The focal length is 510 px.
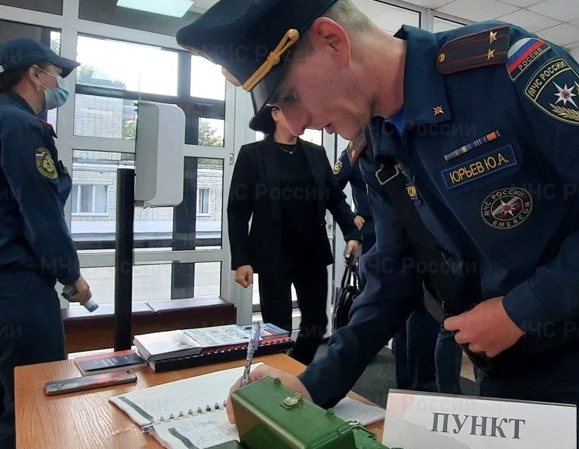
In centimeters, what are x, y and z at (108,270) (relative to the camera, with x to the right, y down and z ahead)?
(-137, 35, 386)

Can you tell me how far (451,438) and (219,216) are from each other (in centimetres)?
340

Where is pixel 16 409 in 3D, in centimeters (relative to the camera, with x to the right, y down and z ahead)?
(-56, 38, 102)

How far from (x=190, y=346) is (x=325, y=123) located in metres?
0.74

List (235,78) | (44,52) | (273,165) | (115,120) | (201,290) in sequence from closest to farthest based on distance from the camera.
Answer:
(235,78), (44,52), (273,165), (115,120), (201,290)

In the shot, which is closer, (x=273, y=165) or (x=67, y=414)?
(x=67, y=414)

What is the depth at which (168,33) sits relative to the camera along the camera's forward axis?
3827mm

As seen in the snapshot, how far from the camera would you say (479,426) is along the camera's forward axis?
0.62m

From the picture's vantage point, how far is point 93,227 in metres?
3.60

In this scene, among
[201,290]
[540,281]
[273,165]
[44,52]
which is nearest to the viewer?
[540,281]

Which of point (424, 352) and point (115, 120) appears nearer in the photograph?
point (424, 352)

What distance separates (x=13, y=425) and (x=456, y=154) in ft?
5.27

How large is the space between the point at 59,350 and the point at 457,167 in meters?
1.53

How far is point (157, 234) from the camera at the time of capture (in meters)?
3.73

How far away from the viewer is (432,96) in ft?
2.62

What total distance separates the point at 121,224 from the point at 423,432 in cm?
125

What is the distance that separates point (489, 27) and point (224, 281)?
10.6 ft

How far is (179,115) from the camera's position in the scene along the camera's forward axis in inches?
65.7

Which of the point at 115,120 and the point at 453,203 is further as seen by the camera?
the point at 115,120

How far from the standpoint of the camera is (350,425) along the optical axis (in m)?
0.50

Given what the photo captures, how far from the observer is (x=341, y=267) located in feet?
14.6

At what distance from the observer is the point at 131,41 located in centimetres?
351

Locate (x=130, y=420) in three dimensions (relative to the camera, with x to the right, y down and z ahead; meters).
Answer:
(-0.31, 0.38, 0.96)
